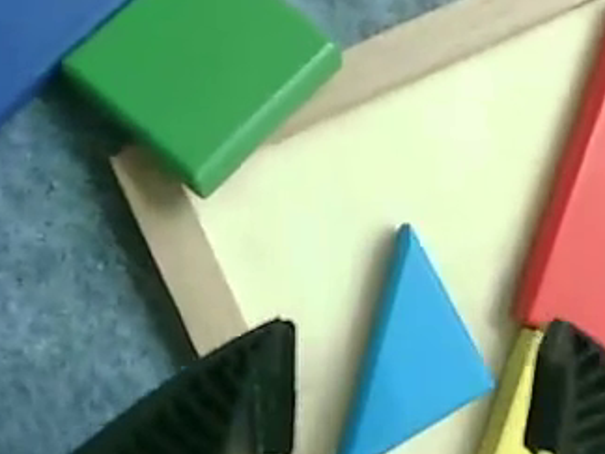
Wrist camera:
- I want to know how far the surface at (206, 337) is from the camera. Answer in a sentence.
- That's 15.2 centimetres.
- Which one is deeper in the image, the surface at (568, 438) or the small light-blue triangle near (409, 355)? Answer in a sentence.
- The small light-blue triangle near (409, 355) is farther.
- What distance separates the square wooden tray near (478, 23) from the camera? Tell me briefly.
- Around 15.6 centimetres.
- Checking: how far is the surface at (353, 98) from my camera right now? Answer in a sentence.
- I'd say 15.4 centimetres.
